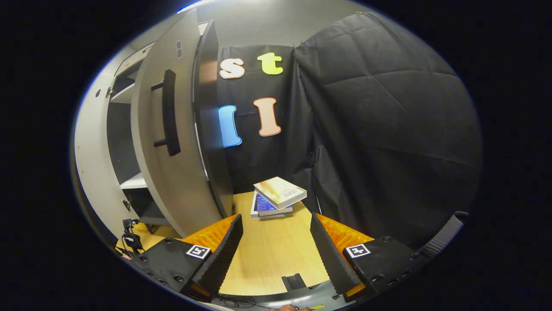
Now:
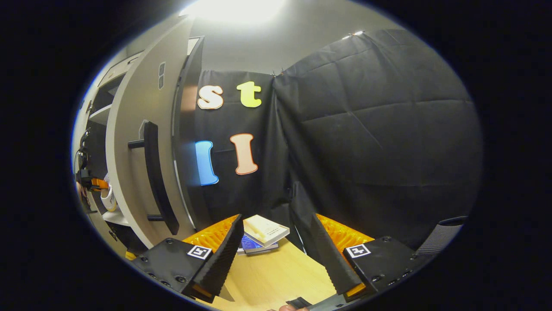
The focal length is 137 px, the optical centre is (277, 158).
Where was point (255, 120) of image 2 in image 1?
[278, 85]
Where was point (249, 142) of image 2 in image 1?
[272, 105]
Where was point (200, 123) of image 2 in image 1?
[223, 91]
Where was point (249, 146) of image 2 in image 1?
[272, 109]
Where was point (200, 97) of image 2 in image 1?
[221, 69]
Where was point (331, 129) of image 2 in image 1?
[352, 92]
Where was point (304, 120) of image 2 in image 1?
[325, 83]
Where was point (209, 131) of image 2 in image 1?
[232, 97]
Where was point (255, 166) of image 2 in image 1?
[278, 128]
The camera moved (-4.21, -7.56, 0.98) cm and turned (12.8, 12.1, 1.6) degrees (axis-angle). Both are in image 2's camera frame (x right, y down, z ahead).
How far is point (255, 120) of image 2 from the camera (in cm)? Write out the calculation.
Same point in image 1: (278, 85)
Lens distortion: too large to triangulate
Depth ~ 97.5 cm
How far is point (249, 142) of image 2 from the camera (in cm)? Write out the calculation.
Same point in image 1: (272, 105)
Lens distortion: too large to triangulate
Depth ~ 94.1 cm
